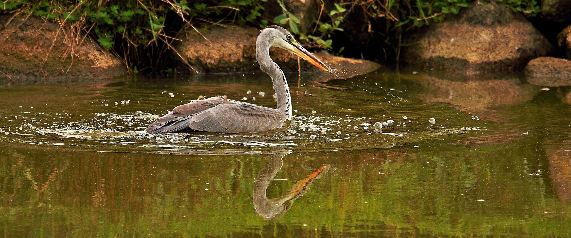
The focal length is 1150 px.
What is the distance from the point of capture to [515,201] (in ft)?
24.6

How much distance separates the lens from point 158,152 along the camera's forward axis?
31.3ft

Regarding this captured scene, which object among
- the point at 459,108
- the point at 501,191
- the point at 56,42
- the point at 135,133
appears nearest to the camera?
the point at 501,191

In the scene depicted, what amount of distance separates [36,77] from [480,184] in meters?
10.5

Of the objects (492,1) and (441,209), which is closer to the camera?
(441,209)

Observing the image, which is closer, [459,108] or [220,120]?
[220,120]

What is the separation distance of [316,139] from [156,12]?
28.7ft

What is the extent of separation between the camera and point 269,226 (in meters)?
6.72

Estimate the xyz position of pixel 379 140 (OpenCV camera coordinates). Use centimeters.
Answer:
(87, 20, 1063)

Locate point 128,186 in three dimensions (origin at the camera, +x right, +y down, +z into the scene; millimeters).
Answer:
(-1072, 460, 7854)

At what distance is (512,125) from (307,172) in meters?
3.97

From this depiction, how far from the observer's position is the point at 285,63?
19781 mm

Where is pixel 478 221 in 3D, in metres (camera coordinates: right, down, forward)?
(1.15, 0.61, 6.83)

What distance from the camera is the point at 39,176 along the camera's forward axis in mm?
8191

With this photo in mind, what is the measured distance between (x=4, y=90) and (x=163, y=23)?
13.4 ft

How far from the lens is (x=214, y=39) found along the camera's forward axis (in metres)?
19.3

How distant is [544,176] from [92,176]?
330 centimetres

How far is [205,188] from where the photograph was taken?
780 cm

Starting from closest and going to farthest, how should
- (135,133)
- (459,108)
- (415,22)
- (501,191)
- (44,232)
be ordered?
(44,232), (501,191), (135,133), (459,108), (415,22)

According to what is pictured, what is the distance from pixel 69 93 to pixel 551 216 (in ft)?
29.5

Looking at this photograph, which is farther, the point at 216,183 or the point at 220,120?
the point at 220,120

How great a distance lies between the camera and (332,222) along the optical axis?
682cm

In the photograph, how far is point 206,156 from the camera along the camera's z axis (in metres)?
9.41
